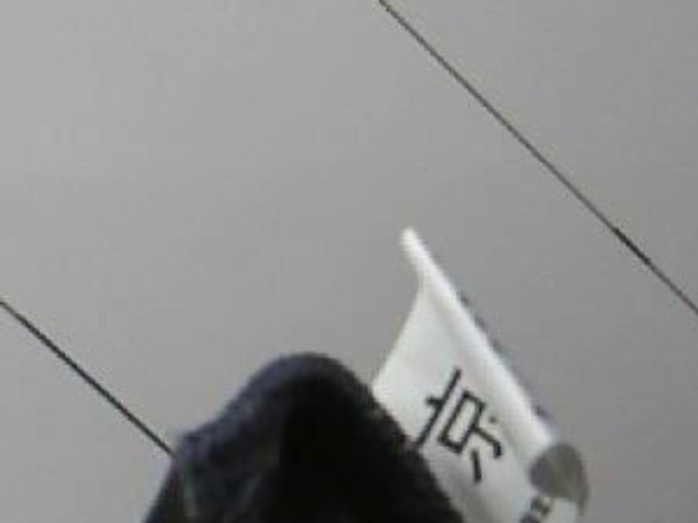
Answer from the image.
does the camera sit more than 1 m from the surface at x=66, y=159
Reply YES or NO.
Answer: NO.
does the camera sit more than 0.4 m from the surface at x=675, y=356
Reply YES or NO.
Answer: YES.
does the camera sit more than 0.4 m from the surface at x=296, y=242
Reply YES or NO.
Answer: YES.
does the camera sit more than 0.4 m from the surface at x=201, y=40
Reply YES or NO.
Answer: YES.
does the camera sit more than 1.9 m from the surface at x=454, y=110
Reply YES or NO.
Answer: NO.
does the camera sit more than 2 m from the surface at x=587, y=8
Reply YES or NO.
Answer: NO.
